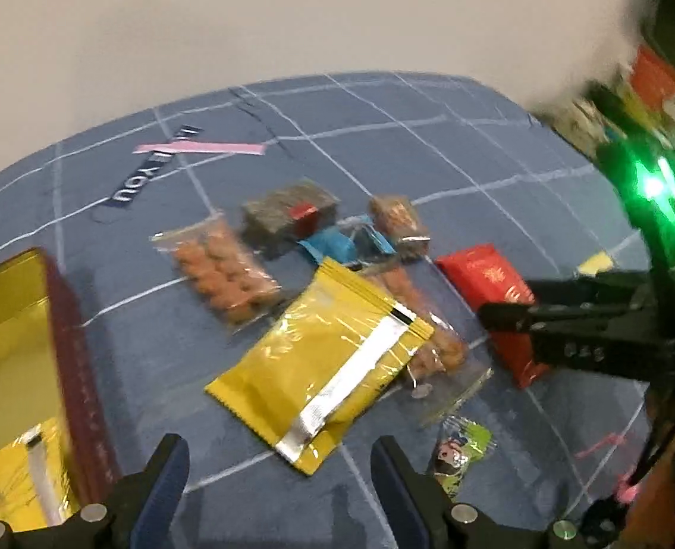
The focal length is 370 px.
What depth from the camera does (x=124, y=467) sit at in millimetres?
143

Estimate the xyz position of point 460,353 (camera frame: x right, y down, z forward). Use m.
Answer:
(0.071, 0.042, 0.197)

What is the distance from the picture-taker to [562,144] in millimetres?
513

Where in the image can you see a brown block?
[397,217]

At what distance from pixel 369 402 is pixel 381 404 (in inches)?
0.71

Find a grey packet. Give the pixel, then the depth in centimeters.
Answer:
[285, 211], 23.7 centimeters

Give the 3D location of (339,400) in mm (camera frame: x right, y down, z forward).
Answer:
(2, 59, 167)

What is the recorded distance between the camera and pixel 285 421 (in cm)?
16.4

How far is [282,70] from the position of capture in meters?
0.46

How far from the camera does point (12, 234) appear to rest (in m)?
0.23

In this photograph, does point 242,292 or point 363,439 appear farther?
point 242,292

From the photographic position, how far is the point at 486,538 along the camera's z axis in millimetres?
55

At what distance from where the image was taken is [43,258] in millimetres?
162

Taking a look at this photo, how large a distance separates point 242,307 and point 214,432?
2.78 inches

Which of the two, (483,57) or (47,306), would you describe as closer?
(47,306)

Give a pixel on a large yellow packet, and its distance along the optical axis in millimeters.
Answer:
(320,353), 177 millimeters

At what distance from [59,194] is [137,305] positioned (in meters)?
0.18

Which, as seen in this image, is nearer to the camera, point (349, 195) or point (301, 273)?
point (301, 273)

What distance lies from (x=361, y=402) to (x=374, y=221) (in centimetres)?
15.2

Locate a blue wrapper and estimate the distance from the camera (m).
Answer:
(332, 244), 0.231 m

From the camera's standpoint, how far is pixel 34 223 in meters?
0.24
